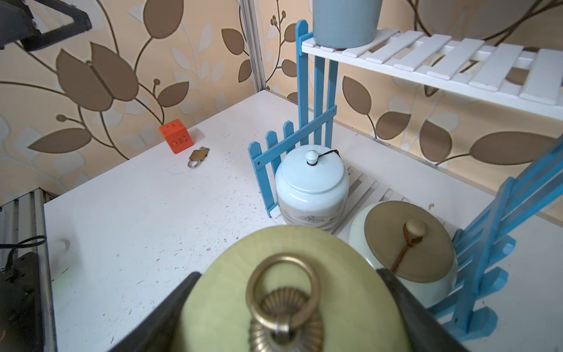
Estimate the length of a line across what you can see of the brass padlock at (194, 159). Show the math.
Real span ≈ 7.0 cm
Edge pixels: (189, 167), (205, 147)
Span in pixels = √((205 − 189)² + (167 − 147)²) = 26 px
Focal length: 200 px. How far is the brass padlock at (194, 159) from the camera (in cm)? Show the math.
Depth = focal length × real span / span in pixels = 200 × 7.0 / 26 = 53.8 cm
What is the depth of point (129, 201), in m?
0.474
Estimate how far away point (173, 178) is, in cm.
51.4
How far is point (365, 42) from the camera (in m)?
0.233
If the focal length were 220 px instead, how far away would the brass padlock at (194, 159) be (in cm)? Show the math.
Depth = focal length × real span / span in pixels = 220 × 7.0 / 26 = 59.2 cm
